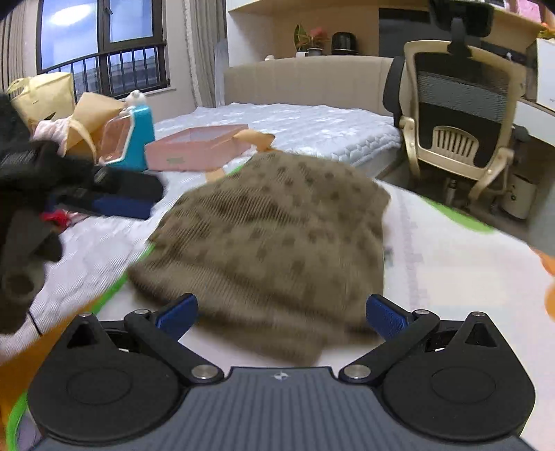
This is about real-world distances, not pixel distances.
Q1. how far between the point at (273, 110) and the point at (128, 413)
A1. It's about 4.8 feet.

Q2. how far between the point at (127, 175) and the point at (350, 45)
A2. It's about 6.6 feet.

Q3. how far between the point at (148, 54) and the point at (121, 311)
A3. It's about 9.1 feet.

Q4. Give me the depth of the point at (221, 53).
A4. That's 6.7 feet.

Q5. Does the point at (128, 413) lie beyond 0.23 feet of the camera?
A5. no

